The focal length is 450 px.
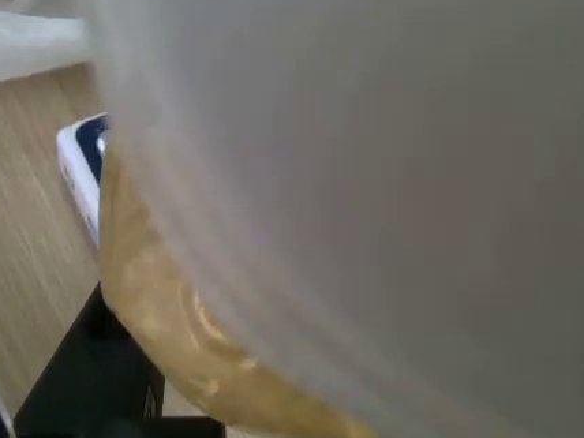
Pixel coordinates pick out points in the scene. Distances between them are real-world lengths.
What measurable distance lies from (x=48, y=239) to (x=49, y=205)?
0.090 ft

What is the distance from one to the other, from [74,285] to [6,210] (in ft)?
0.257

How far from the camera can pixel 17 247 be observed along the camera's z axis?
307 mm

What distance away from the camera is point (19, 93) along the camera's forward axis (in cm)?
35.0

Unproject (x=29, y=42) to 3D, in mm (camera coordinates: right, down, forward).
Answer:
(-196, -132, 314)

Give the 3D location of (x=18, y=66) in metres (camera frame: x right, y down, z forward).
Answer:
(-0.220, -0.123, 0.338)

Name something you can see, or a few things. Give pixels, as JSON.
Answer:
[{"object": "bottle", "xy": [386, 187]}]

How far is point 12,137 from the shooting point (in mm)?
334

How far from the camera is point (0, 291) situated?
0.293 m

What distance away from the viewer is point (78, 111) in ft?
1.178

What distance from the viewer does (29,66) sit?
34.3 cm

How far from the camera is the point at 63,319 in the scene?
11.81 inches

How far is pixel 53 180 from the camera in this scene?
0.332 meters
